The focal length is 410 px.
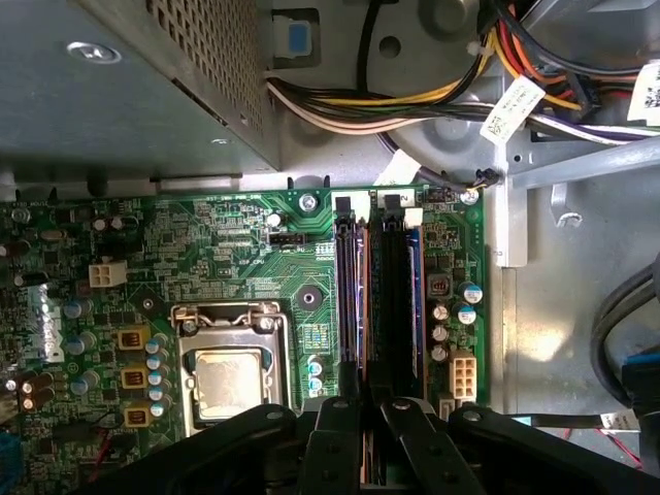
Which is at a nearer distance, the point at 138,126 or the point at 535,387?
the point at 138,126

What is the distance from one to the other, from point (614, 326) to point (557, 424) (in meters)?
0.056

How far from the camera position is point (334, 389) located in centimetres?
18.9

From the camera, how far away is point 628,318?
0.665ft

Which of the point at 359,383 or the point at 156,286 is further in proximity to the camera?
the point at 156,286

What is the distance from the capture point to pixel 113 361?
0.627ft

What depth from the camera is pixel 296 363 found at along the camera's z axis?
19.0cm

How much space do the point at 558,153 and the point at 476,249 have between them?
5.8 cm

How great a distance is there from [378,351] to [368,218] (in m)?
0.055

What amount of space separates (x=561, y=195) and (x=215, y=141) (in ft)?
0.480

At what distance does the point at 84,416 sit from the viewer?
0.635 ft

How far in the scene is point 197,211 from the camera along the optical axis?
186 mm

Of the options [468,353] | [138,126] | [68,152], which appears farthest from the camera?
[468,353]

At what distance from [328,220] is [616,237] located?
0.144 metres

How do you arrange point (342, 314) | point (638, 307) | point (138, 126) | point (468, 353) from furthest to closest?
point (638, 307) → point (468, 353) → point (342, 314) → point (138, 126)

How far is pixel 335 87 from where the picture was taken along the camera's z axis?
0.620 ft

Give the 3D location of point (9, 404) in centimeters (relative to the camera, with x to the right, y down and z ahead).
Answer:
(-15.3, 7.3, 19.2)

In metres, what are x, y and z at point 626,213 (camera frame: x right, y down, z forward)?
(0.146, -0.019, 0.199)

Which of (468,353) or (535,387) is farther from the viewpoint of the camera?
(535,387)

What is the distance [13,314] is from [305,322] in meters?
0.139

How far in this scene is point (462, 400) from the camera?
0.582ft

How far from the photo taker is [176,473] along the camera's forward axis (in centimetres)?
7.8

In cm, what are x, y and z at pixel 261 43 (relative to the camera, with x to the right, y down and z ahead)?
(-2.7, -8.0, 15.6)
